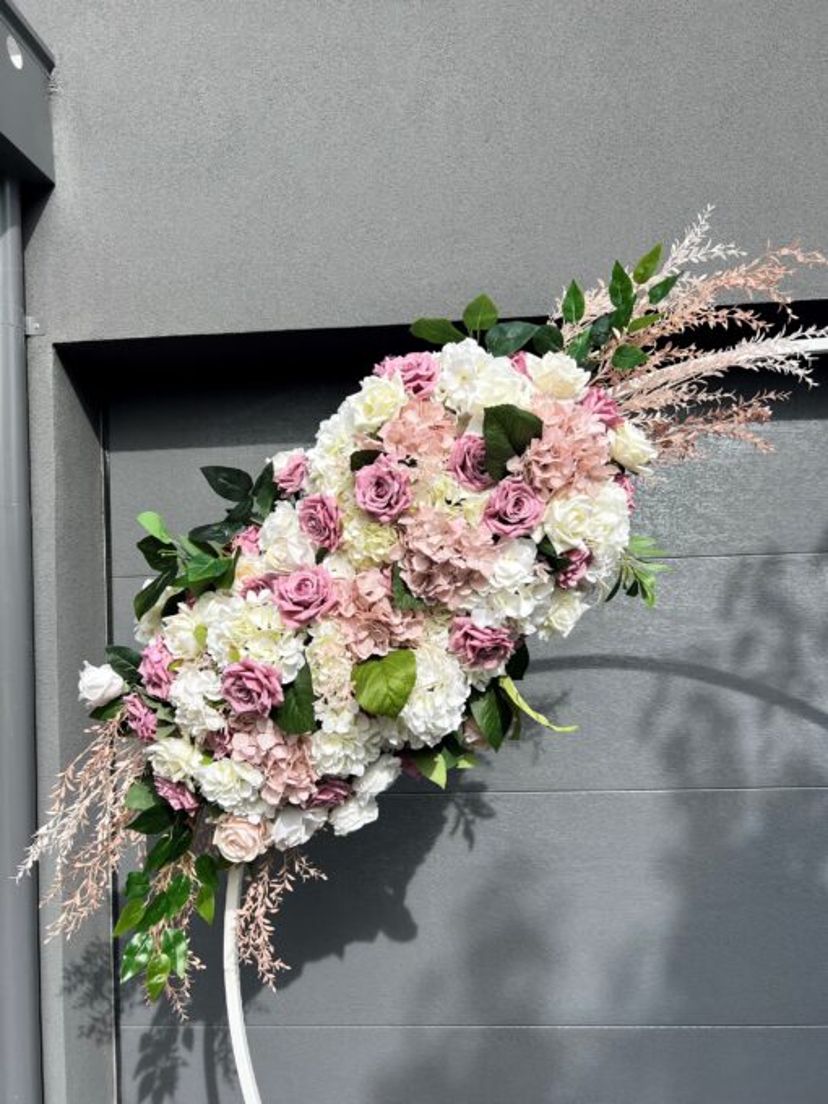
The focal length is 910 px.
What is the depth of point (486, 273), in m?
1.817
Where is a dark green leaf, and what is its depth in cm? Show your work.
Position in the image: (507, 435)
Edges: (489, 473), (520, 409)
Size in the image = sqrt((520 - 489)^2 + (473 - 409)^2) = 71 px
True size: about 9.9 cm
Depth = focal length * true size / size in the image = 910 * 9.9 / 71 = 126.9 cm
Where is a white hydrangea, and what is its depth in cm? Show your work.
Position in the image: (435, 694)
Edges: (427, 746), (444, 630)
Size in the image = sqrt((444 - 427)^2 + (746 - 630)^2) = 117 px
True size: about 16.7 cm
Depth = focal length * true size / size in the image = 910 * 16.7 / 117 = 129.9 cm
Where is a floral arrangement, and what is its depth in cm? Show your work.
Position in the image: (393, 588)
Edges: (56, 926), (796, 250)
Size in the image = sqrt((796 - 56)^2 + (926 - 250)^2) = 1002 px
True size: about 149.1 cm
Depth = focal length * true size / size in the image = 910 * 149.1 / 1002 = 135.4 cm
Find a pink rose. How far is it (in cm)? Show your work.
Position in the image: (383, 489)
Edges: (375, 460), (390, 520)
Size in the image = sqrt((390 - 375)^2 + (520 - 460)^2) = 62 px
True size: about 8.8 cm
Depth = focal length * true size / size in the image = 910 * 8.8 / 62 = 129.2 cm
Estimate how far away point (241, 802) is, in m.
1.363
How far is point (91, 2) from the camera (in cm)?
185.1
